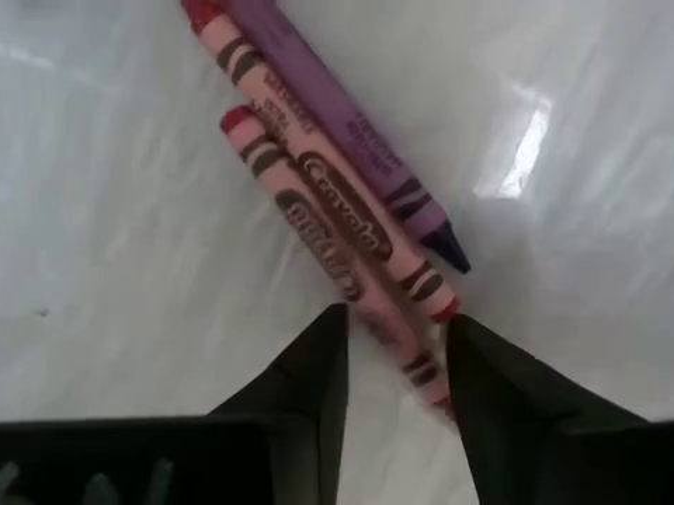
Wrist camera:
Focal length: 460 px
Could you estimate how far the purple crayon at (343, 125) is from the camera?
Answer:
About 9.8cm.
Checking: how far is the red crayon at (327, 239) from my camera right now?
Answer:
About 10.1cm.
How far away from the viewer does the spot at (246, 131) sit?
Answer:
About 9.9cm.
